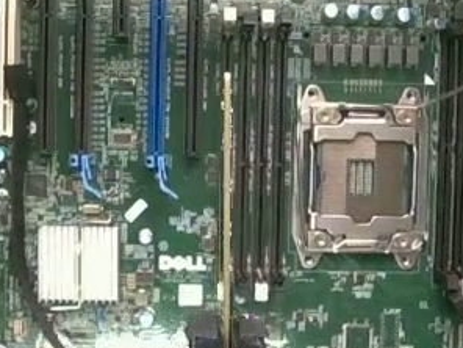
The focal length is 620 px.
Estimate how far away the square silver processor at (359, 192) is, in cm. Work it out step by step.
Physical size ≈ 8.4 cm
Edges: (359, 104), (359, 253)
Size in the image = 253 - 104 = 149 px
Distance = focal length · physical size / size in the image = 620 · 8.4 / 149 = 35.0 cm
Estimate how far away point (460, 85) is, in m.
0.349
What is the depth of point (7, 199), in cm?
34.8
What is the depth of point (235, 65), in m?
0.347
